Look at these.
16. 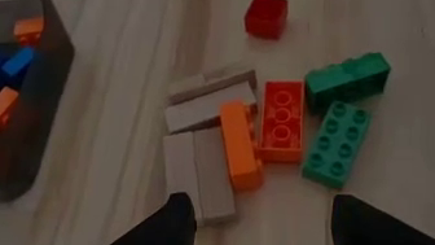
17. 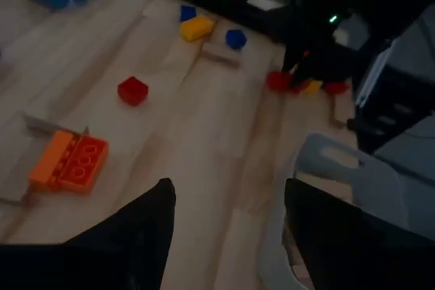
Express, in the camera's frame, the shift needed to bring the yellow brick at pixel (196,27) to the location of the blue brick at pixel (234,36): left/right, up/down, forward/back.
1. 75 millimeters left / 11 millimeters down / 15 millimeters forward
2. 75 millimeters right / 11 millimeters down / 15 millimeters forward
2
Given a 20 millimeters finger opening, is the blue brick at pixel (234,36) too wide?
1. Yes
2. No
1
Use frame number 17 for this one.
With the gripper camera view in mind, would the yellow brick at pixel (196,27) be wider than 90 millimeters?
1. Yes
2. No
2
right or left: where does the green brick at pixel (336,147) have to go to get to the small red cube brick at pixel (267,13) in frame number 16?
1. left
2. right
1
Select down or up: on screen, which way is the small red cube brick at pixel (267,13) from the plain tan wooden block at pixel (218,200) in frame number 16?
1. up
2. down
1
